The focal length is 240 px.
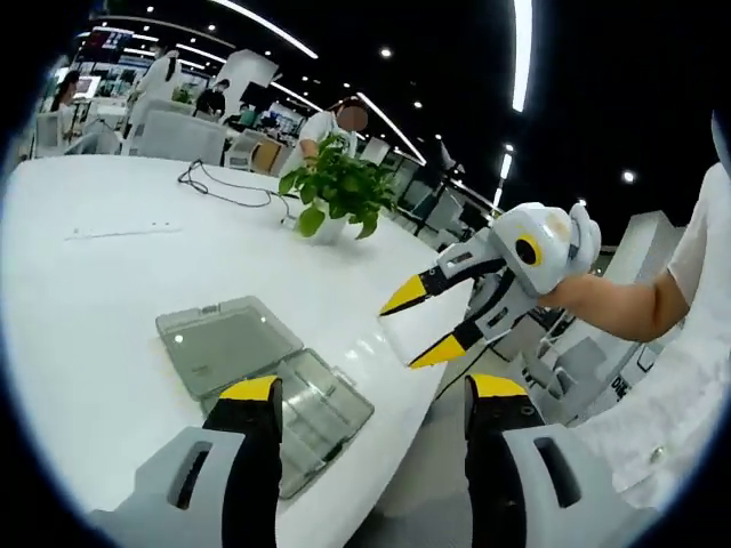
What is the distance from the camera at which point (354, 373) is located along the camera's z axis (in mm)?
352

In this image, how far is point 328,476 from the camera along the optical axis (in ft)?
0.611

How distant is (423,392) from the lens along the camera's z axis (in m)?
0.392

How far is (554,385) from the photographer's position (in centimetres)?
140.7

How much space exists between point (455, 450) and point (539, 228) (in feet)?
0.924

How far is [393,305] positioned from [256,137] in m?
3.024

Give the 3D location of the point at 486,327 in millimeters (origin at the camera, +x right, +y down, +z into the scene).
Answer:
(101, 47, 189)

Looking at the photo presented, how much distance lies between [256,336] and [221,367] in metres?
0.076

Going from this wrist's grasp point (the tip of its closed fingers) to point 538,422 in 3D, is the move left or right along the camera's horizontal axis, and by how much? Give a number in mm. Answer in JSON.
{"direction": "right", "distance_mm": 54}

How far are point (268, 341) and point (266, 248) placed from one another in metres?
0.307

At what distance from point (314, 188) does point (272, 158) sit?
4.288 m

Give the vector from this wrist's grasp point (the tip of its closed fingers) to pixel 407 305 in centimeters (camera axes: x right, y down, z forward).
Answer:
(2.9, -3.0, 9.7)

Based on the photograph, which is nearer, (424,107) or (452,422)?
(452,422)

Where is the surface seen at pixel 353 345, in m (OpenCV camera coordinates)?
(-0.030, 0.127, 0.410)

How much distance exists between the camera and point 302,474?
0.175 meters

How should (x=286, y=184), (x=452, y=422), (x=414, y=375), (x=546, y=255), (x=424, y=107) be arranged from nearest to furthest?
(x=546, y=255) → (x=452, y=422) → (x=414, y=375) → (x=286, y=184) → (x=424, y=107)

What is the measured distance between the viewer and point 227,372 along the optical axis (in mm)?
208

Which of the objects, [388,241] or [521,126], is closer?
[388,241]

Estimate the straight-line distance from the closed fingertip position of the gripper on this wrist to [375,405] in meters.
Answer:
0.241

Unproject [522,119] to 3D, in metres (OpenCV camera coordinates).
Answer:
(2.193, -2.220, 2.423)

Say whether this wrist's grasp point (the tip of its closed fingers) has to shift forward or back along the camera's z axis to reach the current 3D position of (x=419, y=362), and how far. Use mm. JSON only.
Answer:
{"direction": "forward", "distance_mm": 79}

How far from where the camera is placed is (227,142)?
2.199 meters

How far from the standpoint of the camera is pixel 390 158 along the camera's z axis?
528.3cm

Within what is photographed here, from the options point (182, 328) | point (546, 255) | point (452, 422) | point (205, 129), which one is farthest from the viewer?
point (205, 129)

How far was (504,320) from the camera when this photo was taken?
0.188 metres

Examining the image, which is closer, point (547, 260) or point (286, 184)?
point (547, 260)

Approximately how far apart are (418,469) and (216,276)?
0.430m
